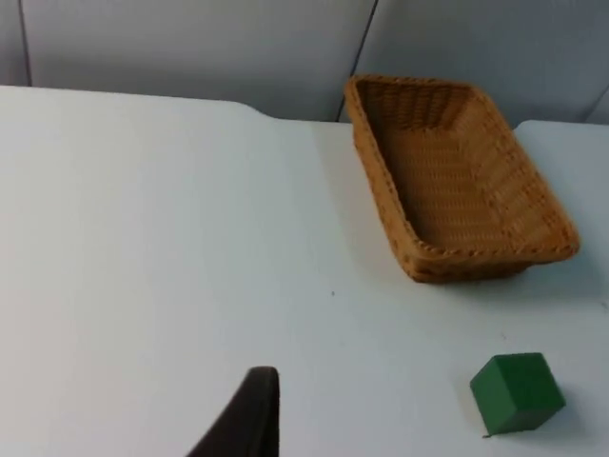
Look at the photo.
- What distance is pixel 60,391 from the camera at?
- Maybe 45.1 cm.
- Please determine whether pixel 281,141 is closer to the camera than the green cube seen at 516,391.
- no
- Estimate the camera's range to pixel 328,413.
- Somewhere near 48.8 cm.
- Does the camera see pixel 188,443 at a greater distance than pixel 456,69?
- no
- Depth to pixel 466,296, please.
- The depth is 61.2 cm.
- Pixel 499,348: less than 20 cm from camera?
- no
